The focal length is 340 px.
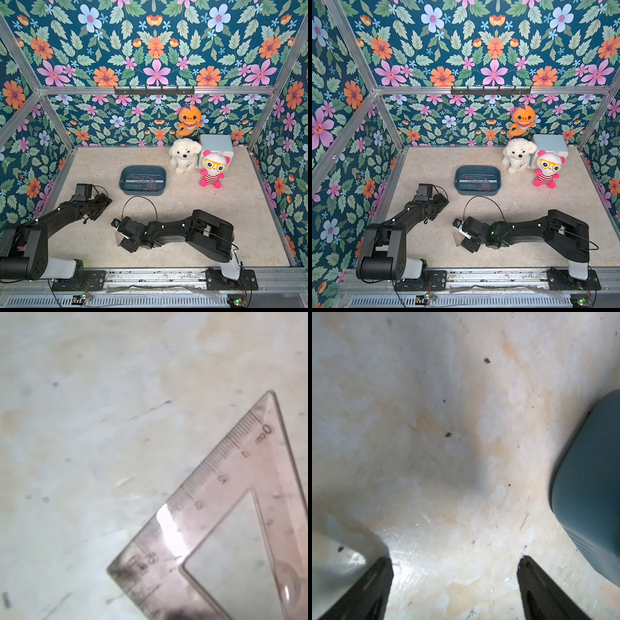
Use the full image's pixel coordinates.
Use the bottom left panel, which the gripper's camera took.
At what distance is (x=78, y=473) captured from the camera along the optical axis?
0.383ft

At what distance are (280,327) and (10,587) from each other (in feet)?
0.352

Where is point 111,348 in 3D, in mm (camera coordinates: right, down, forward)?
(-12, -35, 118)

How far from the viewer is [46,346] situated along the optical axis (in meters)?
0.125

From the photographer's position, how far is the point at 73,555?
114 millimetres

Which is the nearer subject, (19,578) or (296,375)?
(296,375)

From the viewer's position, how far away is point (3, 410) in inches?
4.99

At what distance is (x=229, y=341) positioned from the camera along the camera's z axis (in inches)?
4.15

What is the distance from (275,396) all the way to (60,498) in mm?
70

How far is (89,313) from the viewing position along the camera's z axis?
122 mm

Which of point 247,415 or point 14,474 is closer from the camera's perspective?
point 247,415

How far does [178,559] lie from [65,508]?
37 mm

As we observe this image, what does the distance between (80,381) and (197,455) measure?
1.70 inches

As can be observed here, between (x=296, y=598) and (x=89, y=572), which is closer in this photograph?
(x=296, y=598)

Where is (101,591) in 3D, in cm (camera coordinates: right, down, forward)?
(-1.3, 3.3, 11.0)

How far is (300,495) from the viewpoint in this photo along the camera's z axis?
0.093 meters

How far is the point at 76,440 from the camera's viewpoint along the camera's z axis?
0.118 m

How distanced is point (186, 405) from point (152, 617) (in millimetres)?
58

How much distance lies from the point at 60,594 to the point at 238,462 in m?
0.061

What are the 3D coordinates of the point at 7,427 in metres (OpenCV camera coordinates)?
(-0.040, -0.011, 0.126)

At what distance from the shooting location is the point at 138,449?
4.38 inches
